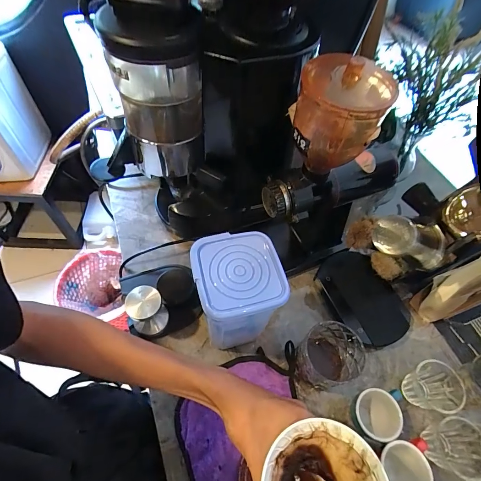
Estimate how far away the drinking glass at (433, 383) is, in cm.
45.7
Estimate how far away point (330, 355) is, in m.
0.418
